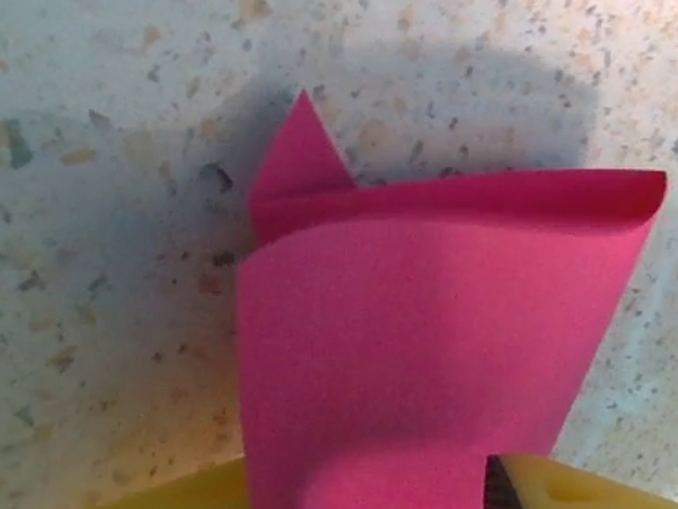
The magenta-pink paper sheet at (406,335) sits 3.6 inches from the camera.
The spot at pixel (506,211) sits 4.1 inches from the camera.
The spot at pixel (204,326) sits 3.6 inches from the camera.
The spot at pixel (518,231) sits 3.9 inches from the camera.
